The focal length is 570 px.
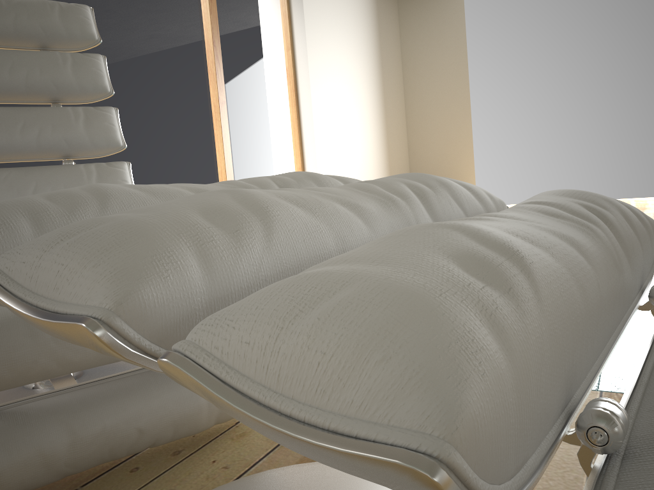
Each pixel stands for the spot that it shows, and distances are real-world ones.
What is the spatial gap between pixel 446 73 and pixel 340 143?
1885mm

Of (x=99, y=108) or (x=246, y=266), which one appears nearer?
(x=246, y=266)

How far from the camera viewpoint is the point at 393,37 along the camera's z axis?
242 inches

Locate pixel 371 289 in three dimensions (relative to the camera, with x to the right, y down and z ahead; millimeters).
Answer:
(17, 23, 211)

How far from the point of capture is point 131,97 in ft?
10.3

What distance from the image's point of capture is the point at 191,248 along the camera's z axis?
11.8 inches

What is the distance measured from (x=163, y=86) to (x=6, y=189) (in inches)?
87.5

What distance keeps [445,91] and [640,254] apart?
596cm

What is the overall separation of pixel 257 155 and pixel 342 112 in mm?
1196

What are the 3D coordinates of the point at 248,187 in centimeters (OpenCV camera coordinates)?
(-8, -4, 59)

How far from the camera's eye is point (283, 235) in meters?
0.35

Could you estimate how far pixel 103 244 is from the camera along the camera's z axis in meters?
0.28

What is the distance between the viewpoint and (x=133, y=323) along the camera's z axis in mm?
257

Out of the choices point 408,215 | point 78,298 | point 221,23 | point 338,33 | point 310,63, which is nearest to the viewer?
point 78,298

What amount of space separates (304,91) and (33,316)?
14.7ft

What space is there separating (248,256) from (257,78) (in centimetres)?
406

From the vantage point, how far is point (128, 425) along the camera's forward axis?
0.86 metres

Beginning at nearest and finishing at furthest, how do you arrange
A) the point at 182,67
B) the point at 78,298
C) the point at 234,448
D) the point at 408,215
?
the point at 78,298 < the point at 408,215 < the point at 234,448 < the point at 182,67

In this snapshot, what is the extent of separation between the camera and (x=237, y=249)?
1.05 feet

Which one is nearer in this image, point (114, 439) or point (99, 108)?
point (114, 439)

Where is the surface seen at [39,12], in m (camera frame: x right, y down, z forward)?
(-0.74, -0.56, 1.46)

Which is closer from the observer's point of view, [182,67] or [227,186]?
[227,186]

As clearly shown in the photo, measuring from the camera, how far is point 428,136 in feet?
20.7
